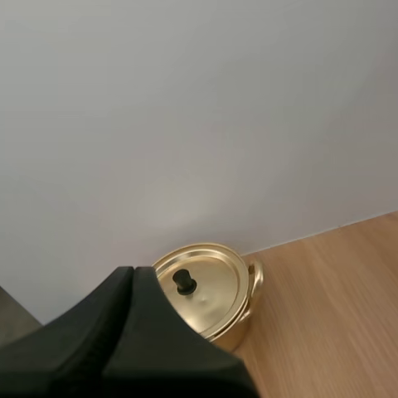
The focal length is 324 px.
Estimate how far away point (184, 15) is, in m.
0.356
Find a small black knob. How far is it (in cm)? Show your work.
Pixel: (186, 281)
Opposite edges: (178, 270), (190, 294)
Span in pixels = √((190 − 178)² + (294 − 270)²) = 27 px
Real span ≈ 3.4 cm
Depth = focal length × real span / span in pixels = 324 × 3.4 / 27 = 40.8 cm
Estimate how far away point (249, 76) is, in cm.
38.7
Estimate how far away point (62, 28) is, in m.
0.360
